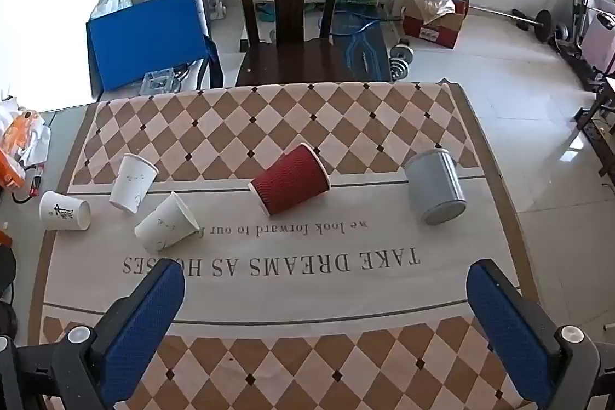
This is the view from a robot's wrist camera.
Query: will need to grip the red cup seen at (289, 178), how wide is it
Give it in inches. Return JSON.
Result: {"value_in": 4.1}
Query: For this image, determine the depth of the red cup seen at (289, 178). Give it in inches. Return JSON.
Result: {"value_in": 19.7}
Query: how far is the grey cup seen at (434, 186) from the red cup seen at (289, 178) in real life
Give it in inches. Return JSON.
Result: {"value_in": 8.8}
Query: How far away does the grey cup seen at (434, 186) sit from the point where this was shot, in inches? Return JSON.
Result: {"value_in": 19.9}
